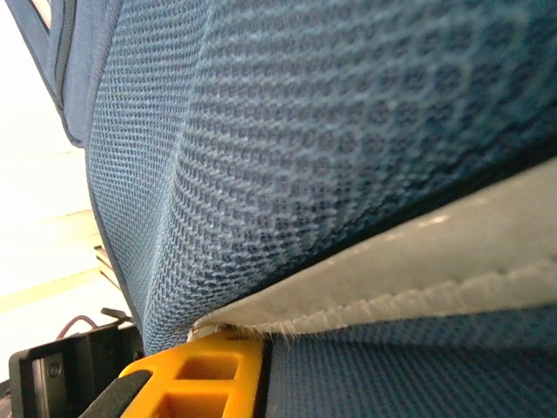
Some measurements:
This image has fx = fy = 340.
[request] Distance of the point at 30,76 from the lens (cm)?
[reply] 53.9 cm.
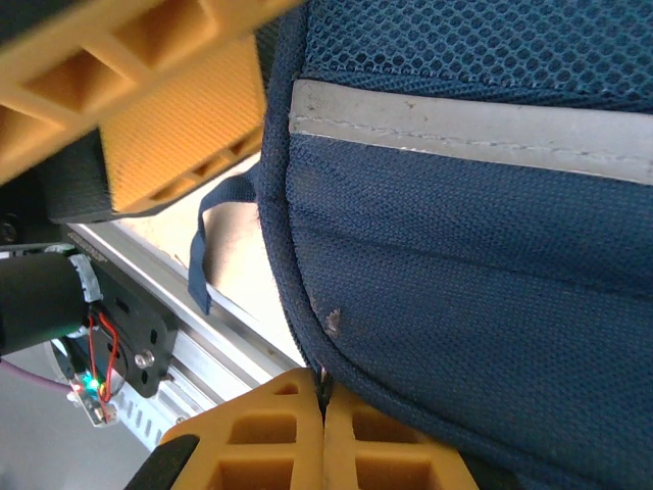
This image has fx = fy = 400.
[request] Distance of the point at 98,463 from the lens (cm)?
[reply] 34.3 cm.
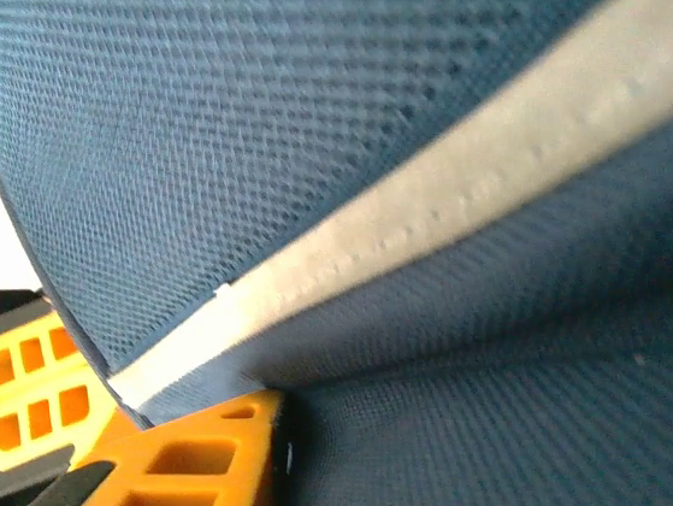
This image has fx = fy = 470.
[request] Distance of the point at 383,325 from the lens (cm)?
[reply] 6.7 cm.
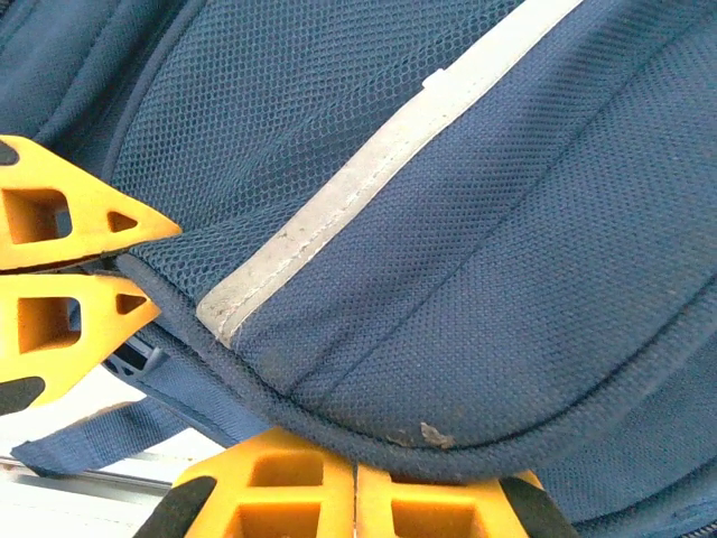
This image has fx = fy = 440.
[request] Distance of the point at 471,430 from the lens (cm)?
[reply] 6.7 cm.
